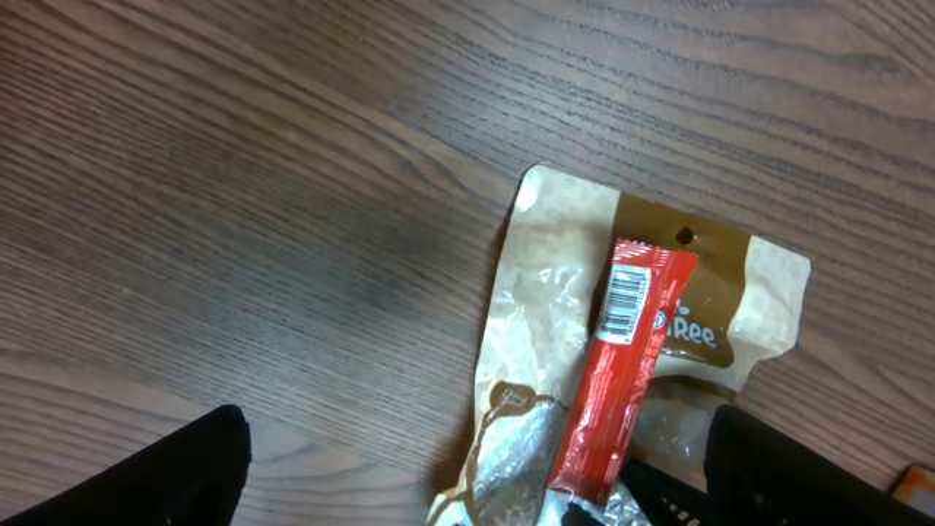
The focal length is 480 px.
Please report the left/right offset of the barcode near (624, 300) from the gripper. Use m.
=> 0.064 right
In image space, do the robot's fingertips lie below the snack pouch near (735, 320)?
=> yes
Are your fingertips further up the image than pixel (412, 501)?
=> yes
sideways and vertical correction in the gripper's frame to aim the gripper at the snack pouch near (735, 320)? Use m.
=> 0.125 right and 0.048 down
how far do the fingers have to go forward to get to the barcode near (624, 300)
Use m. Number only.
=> 0.095
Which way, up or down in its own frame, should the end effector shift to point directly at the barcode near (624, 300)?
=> down
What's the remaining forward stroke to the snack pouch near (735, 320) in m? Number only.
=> 0.115
